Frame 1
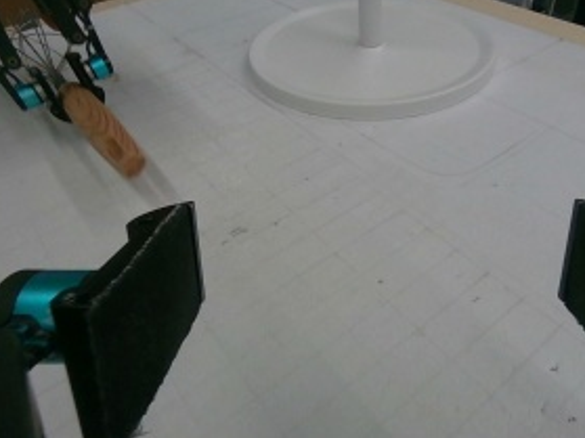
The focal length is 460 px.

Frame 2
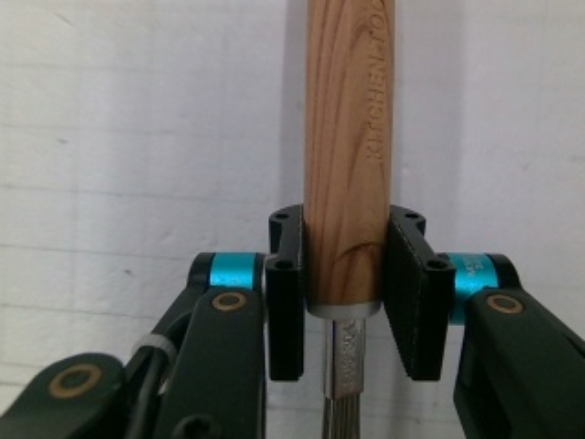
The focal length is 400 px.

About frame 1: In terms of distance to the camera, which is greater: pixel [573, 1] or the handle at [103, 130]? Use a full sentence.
Between pixel [573, 1] and the handle at [103, 130], the greater distance from the camera belongs to pixel [573, 1].
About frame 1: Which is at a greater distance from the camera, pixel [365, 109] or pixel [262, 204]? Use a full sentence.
Ranking pixel [365, 109] and pixel [262, 204] by depth, the farther comes out as pixel [365, 109].
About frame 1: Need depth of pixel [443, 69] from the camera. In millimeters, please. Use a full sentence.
The z-distance from the camera to pixel [443, 69] is 335 mm.
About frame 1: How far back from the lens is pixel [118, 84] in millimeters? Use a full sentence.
Pixel [118, 84] lies at roughly 389 mm from the camera.
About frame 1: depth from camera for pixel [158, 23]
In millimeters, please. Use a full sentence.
The camera sees pixel [158, 23] at a depth of 485 mm.
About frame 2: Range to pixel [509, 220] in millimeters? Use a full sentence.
The range from the camera to pixel [509, 220] is 122 mm.
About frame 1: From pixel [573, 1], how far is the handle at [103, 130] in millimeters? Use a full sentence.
Taking depth into account, pixel [573, 1] and the handle at [103, 130] are 1503 mm apart.
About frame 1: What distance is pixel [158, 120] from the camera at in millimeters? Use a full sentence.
Measured from the camera, pixel [158, 120] is 342 mm away.
